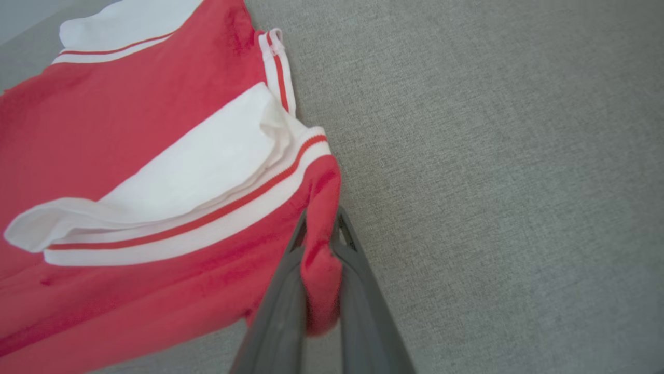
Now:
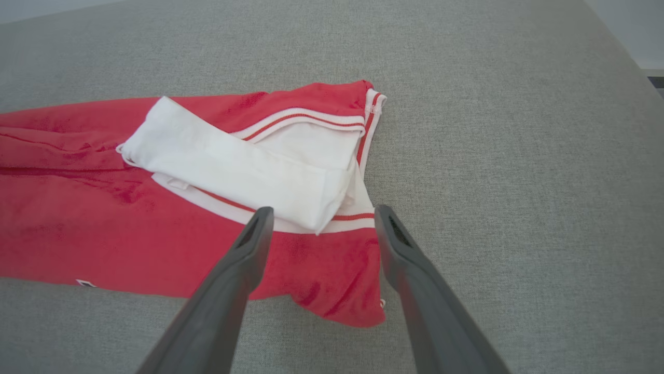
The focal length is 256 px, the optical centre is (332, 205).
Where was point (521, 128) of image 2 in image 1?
[450, 30]
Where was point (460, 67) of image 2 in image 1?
out of view
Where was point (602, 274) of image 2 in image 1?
[595, 175]
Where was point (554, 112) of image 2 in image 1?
[484, 0]
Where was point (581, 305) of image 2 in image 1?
[580, 221]
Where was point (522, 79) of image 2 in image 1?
out of view
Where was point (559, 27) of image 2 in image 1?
out of view
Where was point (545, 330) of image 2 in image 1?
[546, 266]
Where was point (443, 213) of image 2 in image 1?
[384, 167]
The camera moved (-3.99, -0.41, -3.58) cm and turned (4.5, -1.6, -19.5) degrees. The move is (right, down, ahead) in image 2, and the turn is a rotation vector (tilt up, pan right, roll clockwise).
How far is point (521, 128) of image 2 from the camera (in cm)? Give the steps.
Match in image 1: (450, 30)
Lens distortion: small
Without the rotation = (450, 30) rotated by (-4.5, 1.6, 19.5) degrees = (501, 103)
Shift in y = 103 - 128 = -25 px
Pixels from centre = 103 - 205 = -102 px
Depth = (focal length × move down - pixels from centre × move ahead) / shift = (256 × (-0.41) - (-102) × (-3.58)) / (-25) = (-104.96 - 365.16) / (-25) = -470.12 / (-25) = 18.8 cm
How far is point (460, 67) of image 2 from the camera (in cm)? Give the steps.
Match in image 1: out of view, so can't triangulate
Depth ≈ 22.1 cm
